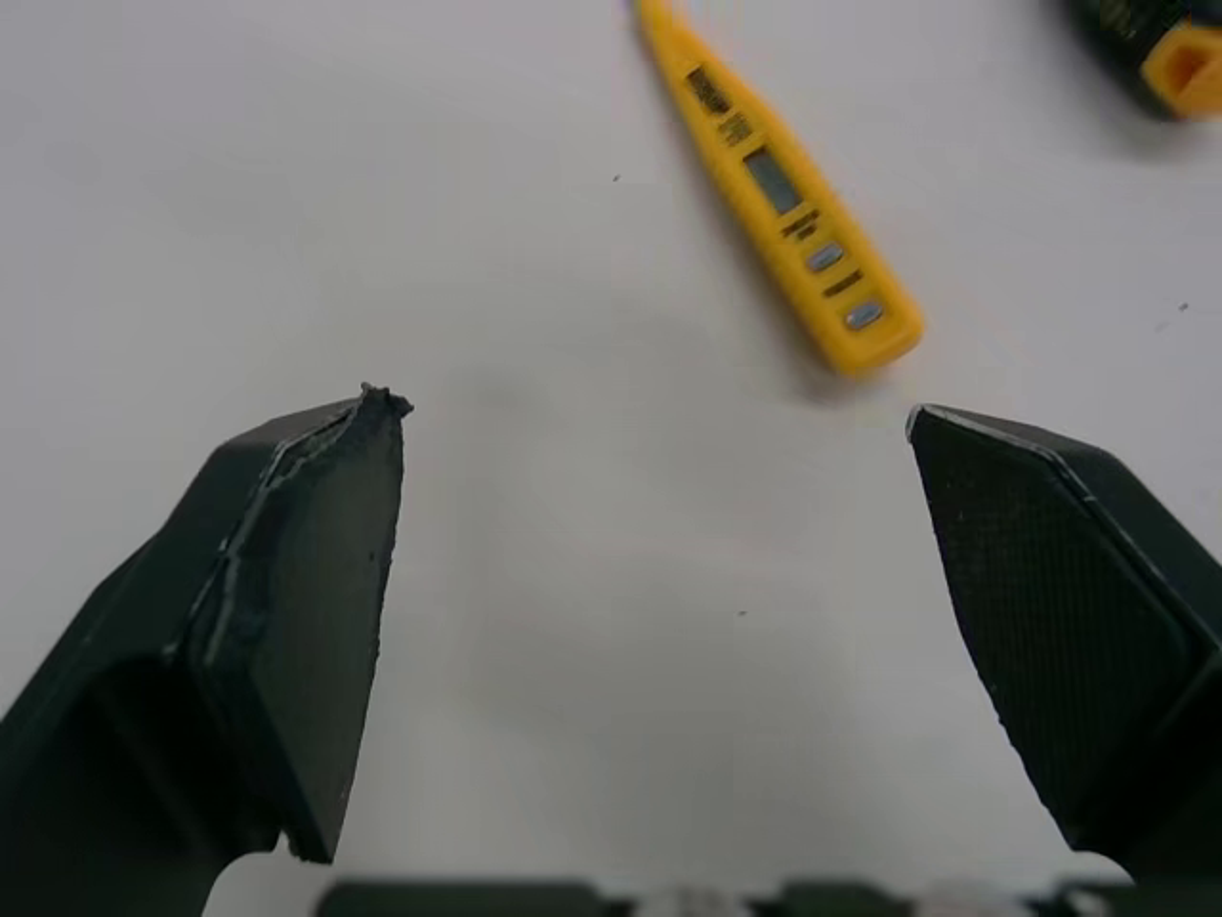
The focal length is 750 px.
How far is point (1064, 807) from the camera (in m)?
0.069
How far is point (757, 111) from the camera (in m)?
0.167
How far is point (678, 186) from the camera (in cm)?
17.3
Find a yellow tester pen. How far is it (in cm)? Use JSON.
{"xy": [846, 295], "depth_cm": 14.8}
